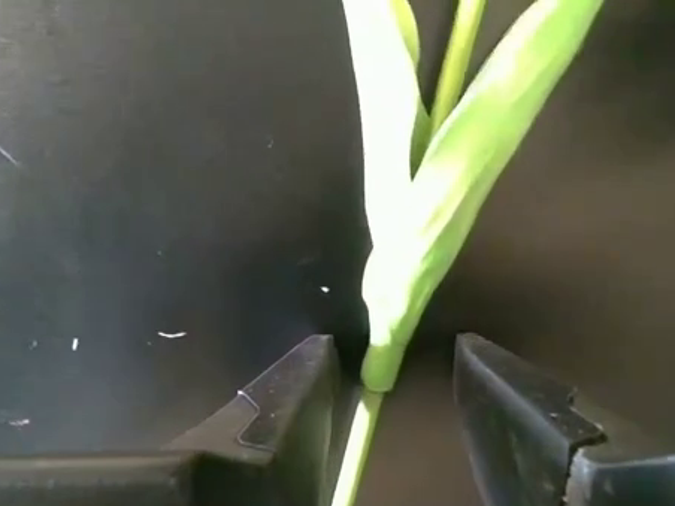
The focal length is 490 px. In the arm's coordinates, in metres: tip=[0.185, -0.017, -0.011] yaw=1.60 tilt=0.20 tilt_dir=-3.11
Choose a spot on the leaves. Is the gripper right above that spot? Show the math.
Leaves: at (442, 166)
Going straight down, the gripper lands at: (400, 352)
Error right in the picture ≈ 0.006 m
Error up in the picture ≈ 0.041 m
Picture right, in the arm's axes = (cos(yaw), sin(yaw)) = (cos(1.60), sin(1.60)) = (-0.029, 1.000)
Picture up, in the arm's axes = (-sin(yaw), cos(yaw)) = (-1.000, -0.029)
Move = error right * picture right + error up * picture up = 0.006 * (-0.029, 1.000) + 0.041 * (-1.000, -0.029) = (-0.041, 0.005) m
New position = tip + move = (0.185, -0.017) + (-0.041, 0.005) = (0.144, -0.012) m
Length of the move = sqrt((-0.041)^2 + 0.005^2) = 0.041 m
Lined up (within 0.02 m)? 0.041 >= 0.02, so no
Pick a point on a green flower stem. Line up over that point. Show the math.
Green flower stem: at (360, 435)
Going straight down, the gripper lands at: (400, 352)
Error right in the picture ≈ -0.010 m
Error up in the picture ≈ -0.019 m
Picture right, in the arm's axes = (cos(yaw), sin(yaw)) = (cos(1.60), sin(1.60)) = (-0.029, 1.000)
Picture up, in the arm's axes = (-sin(yaw), cos(yaw)) = (-1.000, -0.029)
Move = error right * picture right + error up * picture up = -0.010 * (-0.029, 1.000) + (-0.019) * (-1.000, -0.029) = (0.019, -0.009) m
New position = tip + move = (0.185, -0.017) + (0.019, -0.009) = (0.204, -0.026) m
Length of the move = sqrt(0.019^2 + (-0.009)^2) = 0.021 m
Lined up before moving (within 0.02 m)? 0.021 >= 0.02, so no
